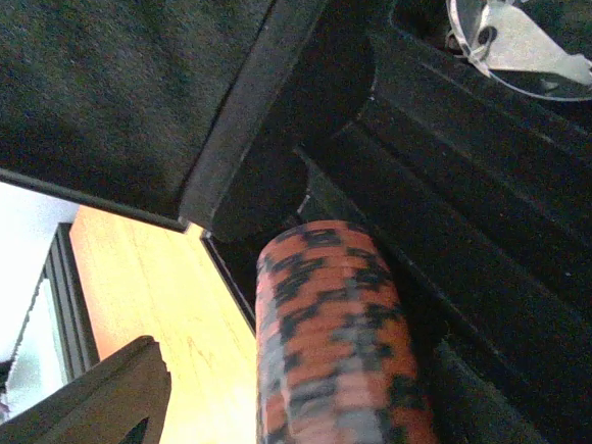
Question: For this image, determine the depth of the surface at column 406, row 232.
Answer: 11.6 centimetres.

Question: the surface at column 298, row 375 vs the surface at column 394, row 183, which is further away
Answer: The surface at column 394, row 183.

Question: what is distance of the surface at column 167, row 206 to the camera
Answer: 15.3 centimetres.

